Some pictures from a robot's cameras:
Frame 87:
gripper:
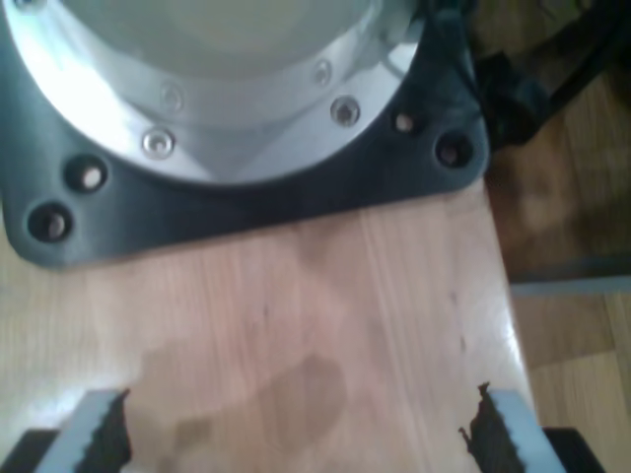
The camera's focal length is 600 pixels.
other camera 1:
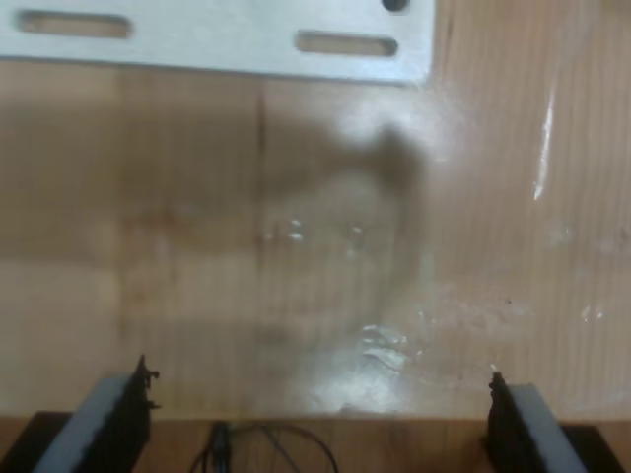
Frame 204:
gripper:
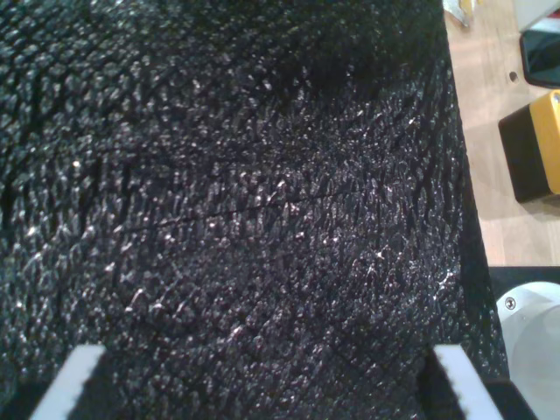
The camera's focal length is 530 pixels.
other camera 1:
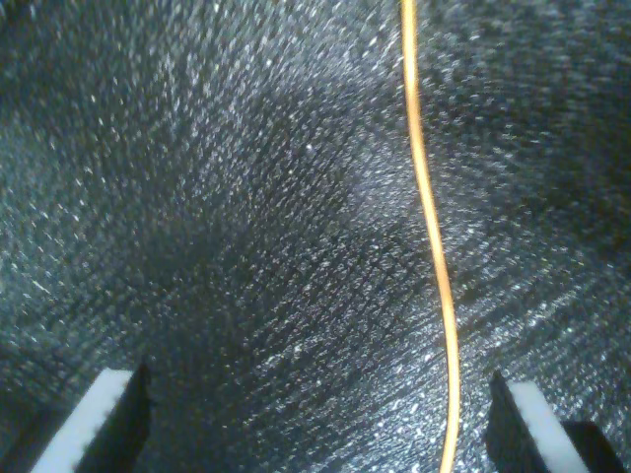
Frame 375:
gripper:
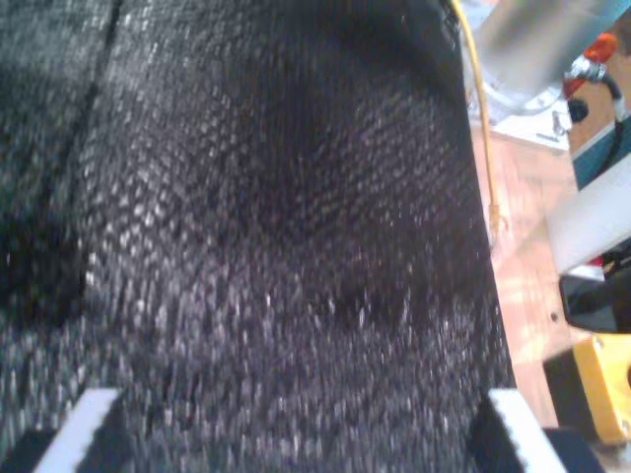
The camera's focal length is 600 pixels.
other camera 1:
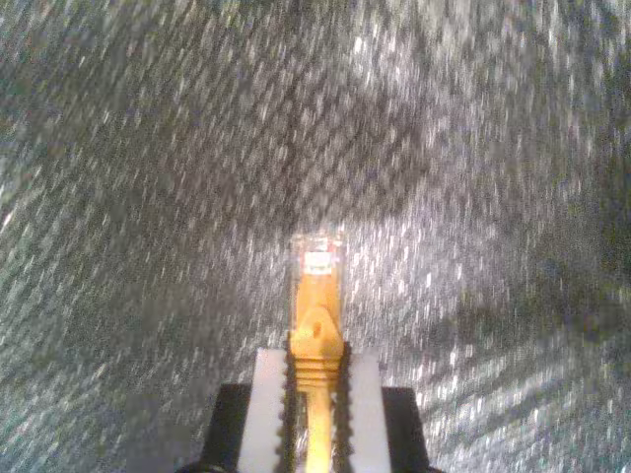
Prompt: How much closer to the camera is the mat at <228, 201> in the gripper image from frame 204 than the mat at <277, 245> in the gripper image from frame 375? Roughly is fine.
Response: 9cm

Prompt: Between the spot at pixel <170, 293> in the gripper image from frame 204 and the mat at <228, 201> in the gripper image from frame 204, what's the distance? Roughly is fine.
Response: 5cm

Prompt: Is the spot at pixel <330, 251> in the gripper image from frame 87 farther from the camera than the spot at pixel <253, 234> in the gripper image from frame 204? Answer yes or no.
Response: no

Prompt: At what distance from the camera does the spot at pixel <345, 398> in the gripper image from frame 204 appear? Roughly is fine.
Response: 25cm

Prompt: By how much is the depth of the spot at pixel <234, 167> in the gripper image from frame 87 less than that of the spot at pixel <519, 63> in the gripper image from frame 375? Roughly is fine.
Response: 41cm

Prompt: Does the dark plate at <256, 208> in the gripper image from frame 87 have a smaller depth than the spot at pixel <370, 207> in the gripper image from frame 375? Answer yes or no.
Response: yes

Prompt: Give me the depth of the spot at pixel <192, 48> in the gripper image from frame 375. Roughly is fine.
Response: 39cm

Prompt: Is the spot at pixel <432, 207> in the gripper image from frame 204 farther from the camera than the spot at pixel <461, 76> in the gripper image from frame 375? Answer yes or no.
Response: no

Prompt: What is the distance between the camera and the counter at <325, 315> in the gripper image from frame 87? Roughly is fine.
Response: 19cm

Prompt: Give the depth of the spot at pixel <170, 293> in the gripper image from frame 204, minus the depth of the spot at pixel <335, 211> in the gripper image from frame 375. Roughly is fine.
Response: -14cm

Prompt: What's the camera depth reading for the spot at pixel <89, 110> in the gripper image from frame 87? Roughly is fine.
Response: 16cm

